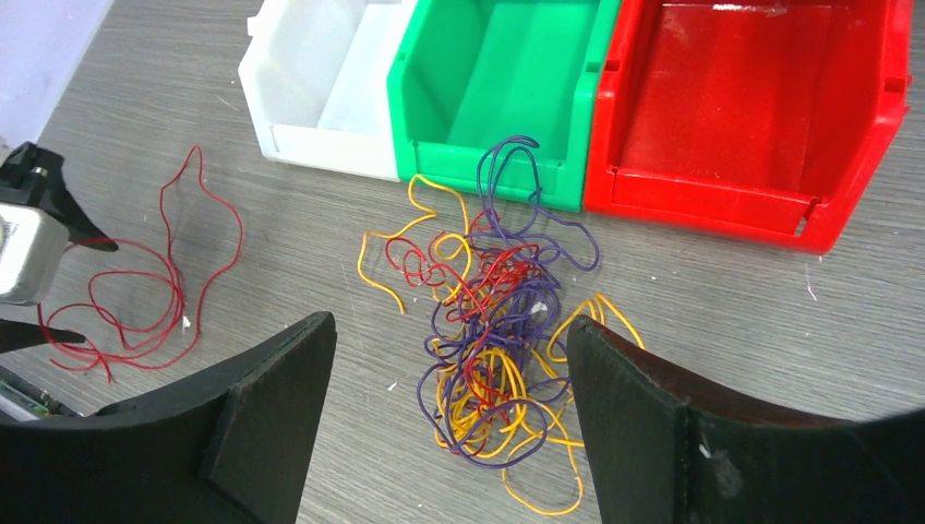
640 millimeters forward along the gripper axis — would that still leave it short of the white plastic bin at column 319, row 55?
No.
Let me know the depth of the green plastic bin at column 499, row 59. Answer in millimeters.
It's roughly 349 millimeters from the lens.
Should the hand be moved left or right to match up with the green plastic bin at column 499, row 59?
Easy: right.
how much to nudge the hand left or right for the white plastic bin at column 319, row 55
Answer in millimeters.
Looks like 106 millimeters left.
